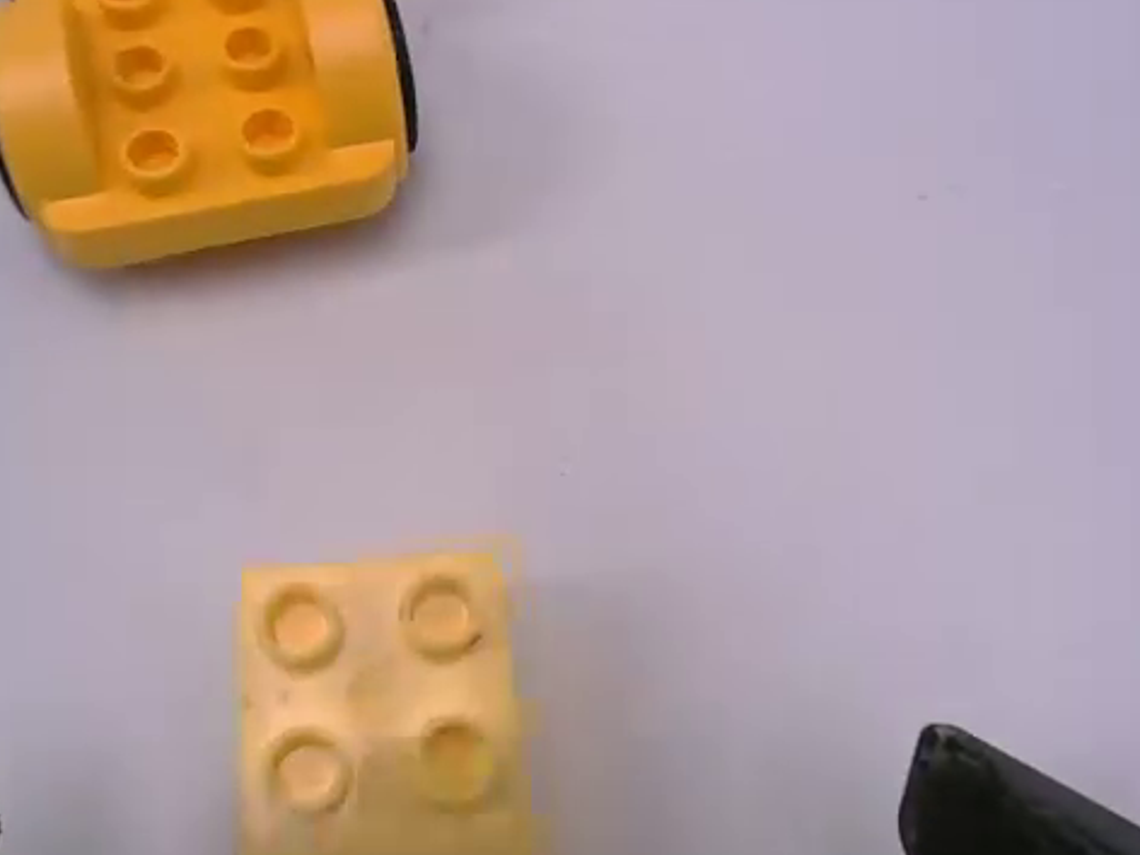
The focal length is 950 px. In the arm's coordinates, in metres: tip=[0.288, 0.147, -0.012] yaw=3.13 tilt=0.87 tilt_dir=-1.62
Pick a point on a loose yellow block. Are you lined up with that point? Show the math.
Loose yellow block: pixel (387, 815)
Where the gripper would land if lowered straight down: (442, 791)
Error right in the image ≈ -0.006 m
Error up in the image ≈ -0.002 m
Image right, in the arm's axes = (cos(yaw), sin(yaw)) = (cos(3.13), sin(3.13)) = (-1.000, 0.012)
Image up, in the arm's axes = (-sin(yaw), cos(yaw)) = (-0.012, -1.000)
Move = error right × image right + error up × image up = -0.006 × (-1.000, 0.012) + (-0.002) × (-0.012, -1.000) = (0.006, 0.002) m
New position = tip + move = (0.288, 0.147) + (0.006, 0.002) = (0.294, 0.149) m
Distance to move = √(0.006² + 0.002²) = 0.006 m
Lined up (within 0.02 m)? 0.006 < 0.02, so yes
